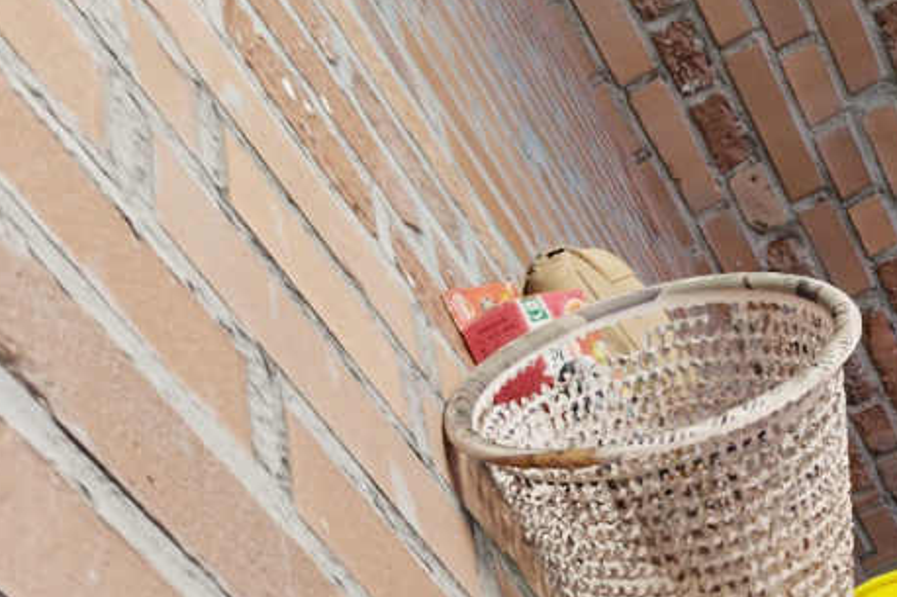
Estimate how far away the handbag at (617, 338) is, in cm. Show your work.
Opposite edges: (536, 257), (688, 396)
Real size: about 15.2 cm
Size in the image = sqrt((688 - 536)^2 + (396 - 257)^2) = 206 px
Focal length: about 1800 px
Distance from the camera = focal length * real size / size in the image = 1800 * 15.2 / 206 = 132.8 cm
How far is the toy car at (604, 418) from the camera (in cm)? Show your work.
Opposite edges: (592, 356), (592, 468)
Real size: about 6.7 cm
Size in the image = 468 - 356 = 112 px
Distance from the camera = focal length * real size / size in the image = 1800 * 6.7 / 112 = 107.7 cm
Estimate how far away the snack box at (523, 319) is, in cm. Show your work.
Opposite edges: (443, 298), (595, 298)
Real size: about 9.6 cm
Size in the image = 595 - 443 = 152 px
Distance from the camera = focal length * real size / size in the image = 1800 * 9.6 / 152 = 113.7 cm
